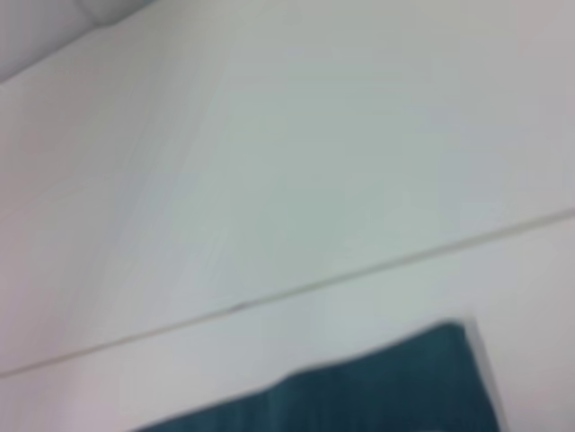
Camera distance of the shirt located at (358, 396) (centimeters)? Digits only.
=> 32
How long would a straight line from the surface at (404, 22) to the shirt located at (358, 396) be (centimeters)? Digits only.
=> 36
Ranking the surface at (404, 22) and the surface at (127, 154) by distance from the camera, which comes out farther?
=> surface at (127, 154)
Compared with the surface at (412, 155), is the surface at (510, 382) closer to the camera? Write 1 for yes and 0 for no.
=> 1
